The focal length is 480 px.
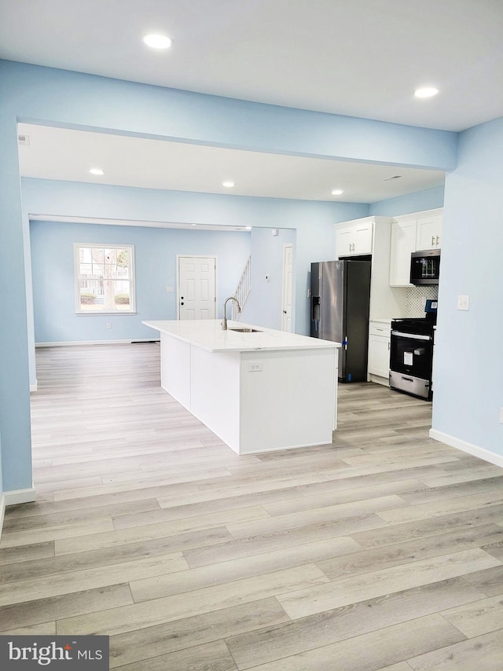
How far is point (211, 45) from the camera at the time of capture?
95.4 inches

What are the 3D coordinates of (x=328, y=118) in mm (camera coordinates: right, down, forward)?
(546, -1533, 3406)

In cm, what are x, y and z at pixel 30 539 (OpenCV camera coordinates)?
(-113, 104, 246)

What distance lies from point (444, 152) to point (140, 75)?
7.76 ft

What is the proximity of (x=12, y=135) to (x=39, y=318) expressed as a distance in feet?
25.5

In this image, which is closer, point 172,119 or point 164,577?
point 164,577

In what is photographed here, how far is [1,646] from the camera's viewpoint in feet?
5.54

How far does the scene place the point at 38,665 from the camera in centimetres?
158

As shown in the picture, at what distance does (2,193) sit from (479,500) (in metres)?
3.30

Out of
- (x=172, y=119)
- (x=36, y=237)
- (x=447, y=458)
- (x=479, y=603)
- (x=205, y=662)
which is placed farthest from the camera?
(x=36, y=237)

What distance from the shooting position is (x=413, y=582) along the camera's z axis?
2127mm

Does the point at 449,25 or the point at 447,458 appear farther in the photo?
the point at 447,458

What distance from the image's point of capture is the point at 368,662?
1666mm

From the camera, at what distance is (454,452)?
378 cm

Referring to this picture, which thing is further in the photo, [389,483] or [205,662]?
[389,483]

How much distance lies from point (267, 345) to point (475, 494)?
1723 mm

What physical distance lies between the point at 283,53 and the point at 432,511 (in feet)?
8.72

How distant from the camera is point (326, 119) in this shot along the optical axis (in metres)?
3.40

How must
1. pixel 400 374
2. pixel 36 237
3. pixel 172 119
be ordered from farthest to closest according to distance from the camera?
pixel 36 237, pixel 400 374, pixel 172 119

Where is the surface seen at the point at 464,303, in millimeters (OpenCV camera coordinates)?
(1657, -247, 3748)

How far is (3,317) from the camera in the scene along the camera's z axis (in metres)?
2.70

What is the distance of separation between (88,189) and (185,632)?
17.8 ft

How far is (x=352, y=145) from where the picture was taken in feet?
11.5
